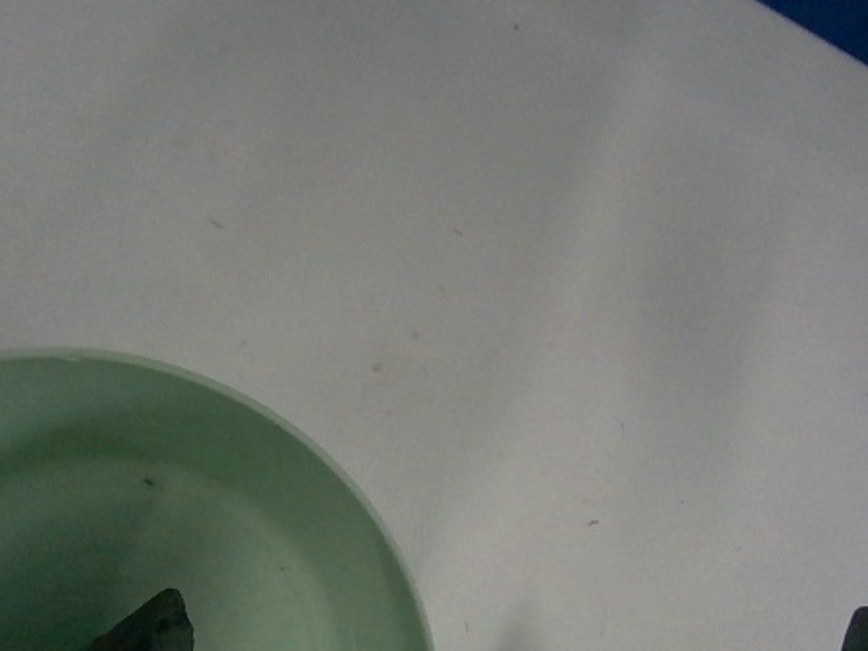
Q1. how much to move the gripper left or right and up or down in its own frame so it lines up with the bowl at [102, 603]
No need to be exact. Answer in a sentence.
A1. The sideways and vertical offset from the gripper's axis to the bowl at [102, 603] is 0.08m to the left and 0.03m down.

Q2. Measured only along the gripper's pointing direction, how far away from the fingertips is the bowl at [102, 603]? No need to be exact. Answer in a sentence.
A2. The forward distance from the fingertips along the approach axis to the bowl at [102, 603] is 0.04m.

